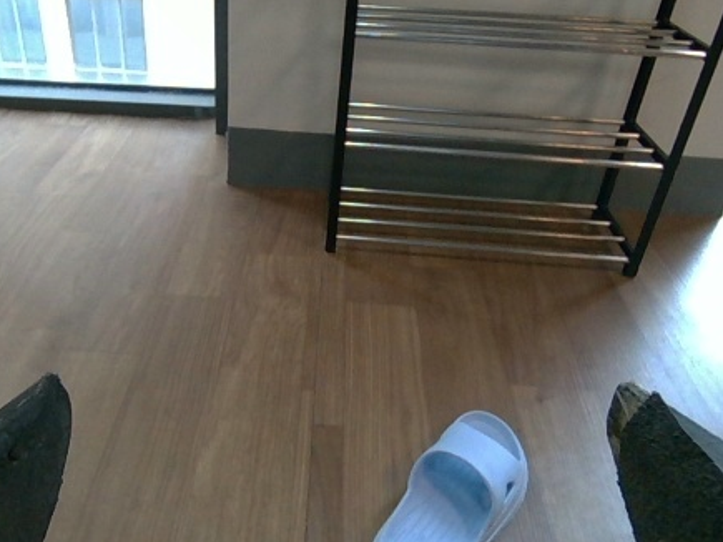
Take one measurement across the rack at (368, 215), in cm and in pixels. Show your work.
Real size ~ 49.1 cm
Opposite edges: (345, 35), (716, 64)
Size in the image = sqrt((716 - 345)**2 + (64 - 35)**2) = 372 px
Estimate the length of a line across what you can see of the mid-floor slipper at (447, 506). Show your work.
Real size ~ 9.3 cm
Opposite edges: (410, 478), (490, 540)
Size in the image = sqrt((490 - 410)**2 + (540 - 478)**2) = 101 px
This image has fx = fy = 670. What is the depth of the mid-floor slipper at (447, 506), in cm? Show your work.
Distance from the camera = focal length * real size / size in the image = 670 * 9.3 / 101 = 61.7 cm
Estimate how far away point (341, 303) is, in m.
0.97
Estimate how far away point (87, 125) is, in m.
1.56
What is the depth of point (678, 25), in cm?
103.7
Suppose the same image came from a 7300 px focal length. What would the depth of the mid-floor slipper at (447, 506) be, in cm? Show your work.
Distance from the camera = focal length * real size / size in the image = 7300 * 9.3 / 101 = 672.2 cm
